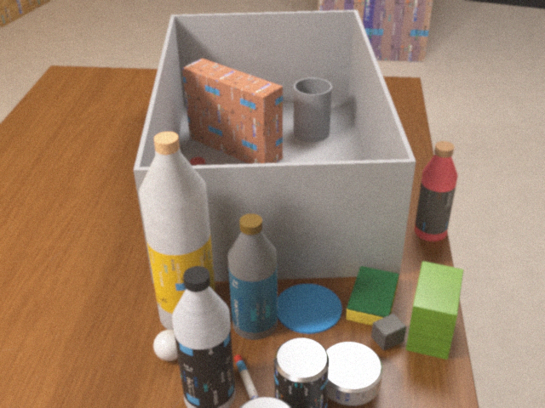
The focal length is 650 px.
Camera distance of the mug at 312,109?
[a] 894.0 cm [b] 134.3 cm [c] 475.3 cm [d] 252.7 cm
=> b
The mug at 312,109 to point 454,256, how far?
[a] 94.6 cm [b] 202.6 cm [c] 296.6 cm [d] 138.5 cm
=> a
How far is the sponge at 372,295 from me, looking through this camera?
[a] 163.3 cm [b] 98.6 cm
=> b
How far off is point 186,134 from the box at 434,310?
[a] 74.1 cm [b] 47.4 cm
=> a
